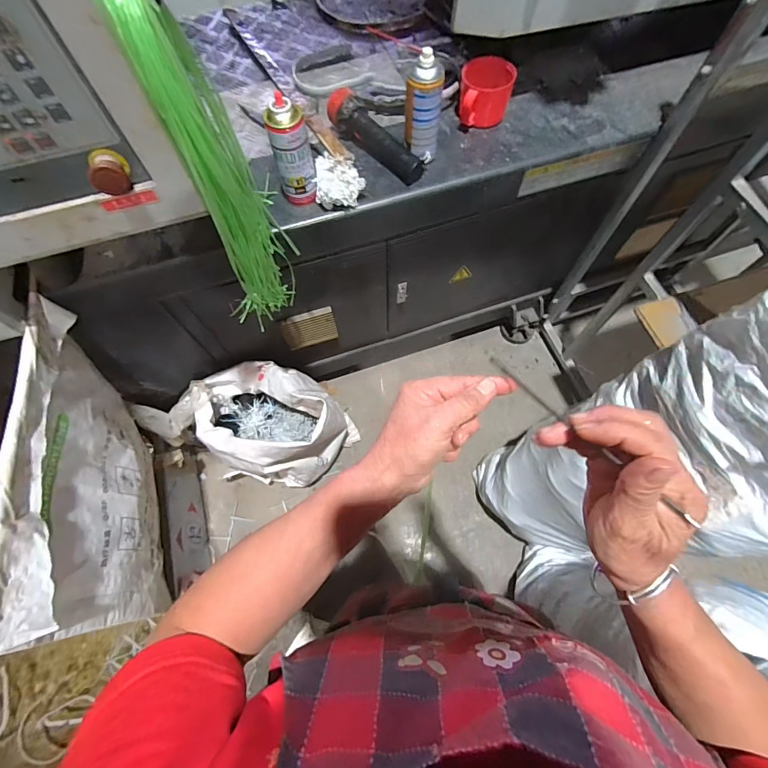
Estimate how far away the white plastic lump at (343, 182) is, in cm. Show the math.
Edges: (328, 154), (328, 211)
Physical size ~ 10.8 cm
Size in the image = 211 - 154 = 57 px
Focal length ~ 390 px
Distance from the camera = focal length * physical size / size in the image = 390 * 10.8 / 57 = 73.9 cm
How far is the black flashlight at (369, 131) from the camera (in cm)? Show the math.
Edges: (329, 97), (415, 182)
Physical size ~ 24.3 cm
Size in the image = sqrt((415 - 329)**2 + (182 - 97)**2) = 121 px
Distance from the camera = focal length * physical size / size in the image = 390 * 24.3 / 121 = 78.3 cm
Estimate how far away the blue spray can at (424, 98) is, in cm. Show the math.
Edges: (429, 46), (417, 156)
Physical size ~ 20.3 cm
Size in the image = sqrt((429 - 417)**2 + (156 - 46)**2) = 111 px
Distance from the camera = focal length * physical size / size in the image = 390 * 20.3 / 111 = 71.3 cm
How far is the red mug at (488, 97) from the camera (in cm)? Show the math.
Edges: (488, 55), (488, 128)
Physical size ~ 15.2 cm
Size in the image = 128 - 55 = 73 px
Distance from the camera = focal length * physical size / size in the image = 390 * 15.2 / 73 = 81.2 cm
